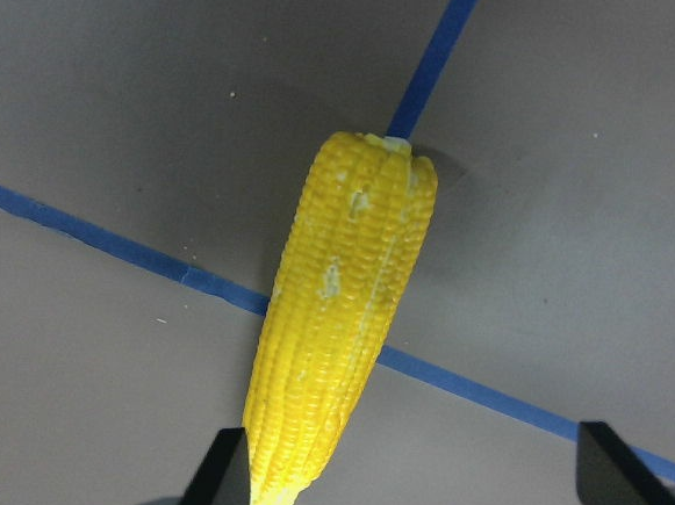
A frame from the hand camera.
Give the two-axis move, ignoring depth, that centers the gripper on the corn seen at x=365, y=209. Tell me briefly. Jog 13 mm to the left and 66 mm up.
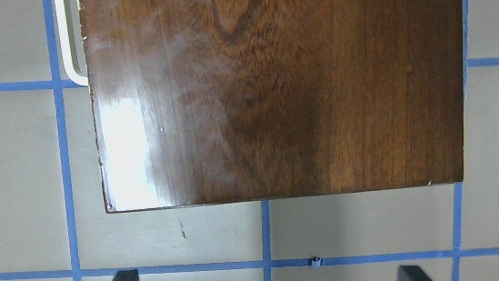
Give the two-axis move, ignoring depth, that centers the gripper on the pale metal bar handle. Tell me briefly. Jog 142 mm to the left and 93 mm up.
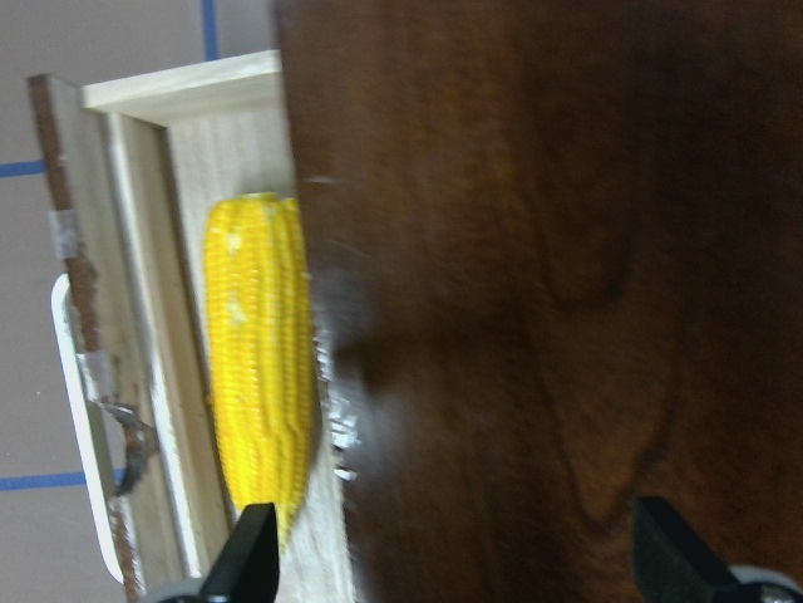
Give the two-axis move, ignoring depth, that centers the gripper on the corn. Tell me briefly. Jog 81 mm to the left and 50 mm up.
